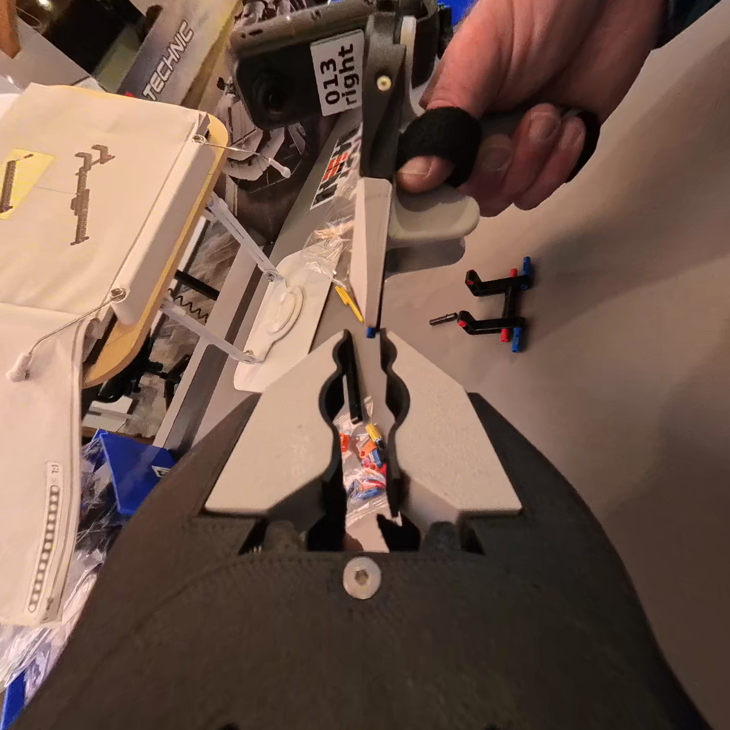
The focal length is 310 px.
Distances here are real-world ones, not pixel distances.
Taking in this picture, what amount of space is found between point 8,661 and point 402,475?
0.442m

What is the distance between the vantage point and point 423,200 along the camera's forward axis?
0.145 metres

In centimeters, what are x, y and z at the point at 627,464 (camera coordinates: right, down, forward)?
(12.7, 4.8, 14.8)

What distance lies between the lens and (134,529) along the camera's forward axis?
6.0 centimetres

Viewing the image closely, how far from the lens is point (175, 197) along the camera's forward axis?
0.931 feet

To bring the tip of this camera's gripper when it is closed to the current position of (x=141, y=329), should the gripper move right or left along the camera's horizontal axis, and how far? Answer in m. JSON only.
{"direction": "left", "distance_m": 0.188}

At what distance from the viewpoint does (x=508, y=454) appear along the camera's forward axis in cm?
7.5

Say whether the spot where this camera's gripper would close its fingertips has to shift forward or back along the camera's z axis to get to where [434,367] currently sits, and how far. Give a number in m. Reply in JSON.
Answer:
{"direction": "back", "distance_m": 0.046}

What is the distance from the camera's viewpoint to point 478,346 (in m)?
0.222

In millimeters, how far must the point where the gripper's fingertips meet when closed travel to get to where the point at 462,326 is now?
94

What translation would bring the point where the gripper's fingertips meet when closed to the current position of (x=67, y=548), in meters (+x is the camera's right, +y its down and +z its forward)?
(-0.242, 0.164, 0.097)

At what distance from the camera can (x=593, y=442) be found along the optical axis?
160mm

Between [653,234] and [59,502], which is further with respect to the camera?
[59,502]

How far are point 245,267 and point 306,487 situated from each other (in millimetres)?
643

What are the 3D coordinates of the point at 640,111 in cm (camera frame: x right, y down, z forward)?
(18.7, -17.2, 20.8)

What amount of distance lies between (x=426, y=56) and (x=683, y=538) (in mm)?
277

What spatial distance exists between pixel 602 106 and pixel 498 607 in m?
0.222

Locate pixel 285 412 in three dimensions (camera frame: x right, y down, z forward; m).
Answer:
(-0.023, 0.014, 0.087)

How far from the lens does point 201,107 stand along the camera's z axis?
452 mm

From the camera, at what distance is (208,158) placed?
0.320 m

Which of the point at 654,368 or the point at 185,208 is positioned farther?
the point at 185,208

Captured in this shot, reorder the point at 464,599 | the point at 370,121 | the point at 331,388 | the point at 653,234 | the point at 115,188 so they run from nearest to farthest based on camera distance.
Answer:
the point at 464,599 → the point at 331,388 → the point at 370,121 → the point at 653,234 → the point at 115,188

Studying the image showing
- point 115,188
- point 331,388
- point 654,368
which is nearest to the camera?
point 331,388

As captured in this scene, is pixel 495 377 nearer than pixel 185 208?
Yes

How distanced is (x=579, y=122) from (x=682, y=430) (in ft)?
0.499

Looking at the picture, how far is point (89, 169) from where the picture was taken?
0.297 meters

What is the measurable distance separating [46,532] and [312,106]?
1.244 ft
